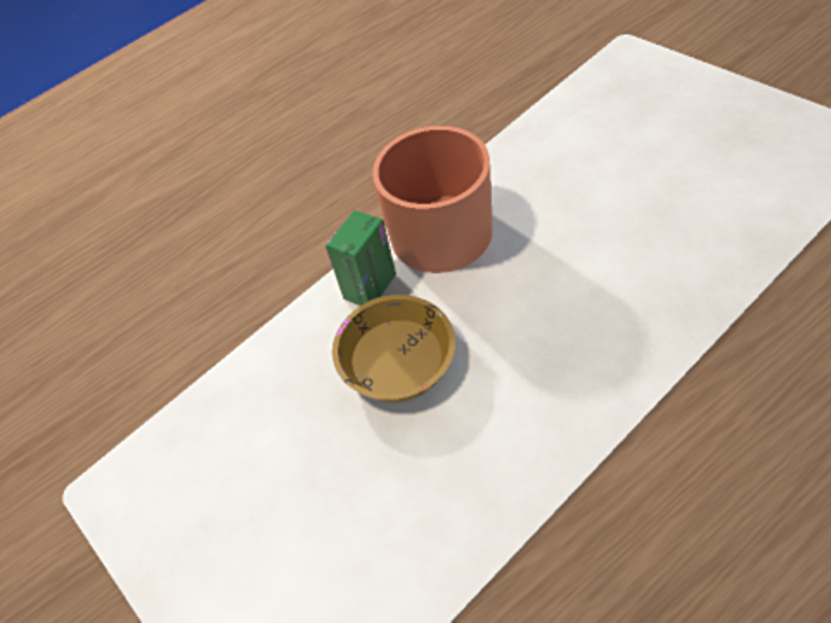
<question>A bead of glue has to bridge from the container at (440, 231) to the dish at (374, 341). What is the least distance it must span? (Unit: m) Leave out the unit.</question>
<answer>0.032</answer>
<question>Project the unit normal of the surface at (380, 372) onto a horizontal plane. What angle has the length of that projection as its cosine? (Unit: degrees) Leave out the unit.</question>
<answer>90</answer>
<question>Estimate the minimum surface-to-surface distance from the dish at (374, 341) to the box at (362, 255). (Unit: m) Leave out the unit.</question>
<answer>0.006</answer>
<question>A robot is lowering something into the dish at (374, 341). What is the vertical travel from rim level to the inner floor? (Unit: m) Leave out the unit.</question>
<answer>0.014</answer>
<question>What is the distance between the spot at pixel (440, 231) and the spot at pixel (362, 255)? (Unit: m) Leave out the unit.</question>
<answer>0.051</answer>
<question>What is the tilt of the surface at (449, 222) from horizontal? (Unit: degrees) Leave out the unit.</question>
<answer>89</answer>
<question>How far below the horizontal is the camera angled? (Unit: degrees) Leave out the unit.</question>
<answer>53</answer>
